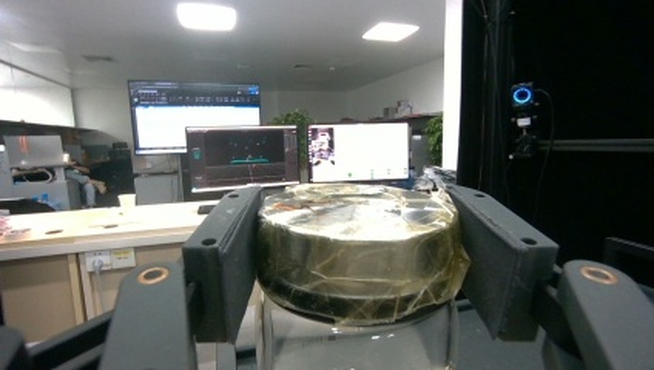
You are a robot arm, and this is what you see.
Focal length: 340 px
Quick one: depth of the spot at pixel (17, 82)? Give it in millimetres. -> 3860 mm.
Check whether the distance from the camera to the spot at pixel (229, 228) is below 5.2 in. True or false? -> True.
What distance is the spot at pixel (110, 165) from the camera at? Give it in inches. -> 189.3 in.
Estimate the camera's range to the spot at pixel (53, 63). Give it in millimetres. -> 4219 mm.
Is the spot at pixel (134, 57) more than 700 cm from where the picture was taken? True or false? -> False.
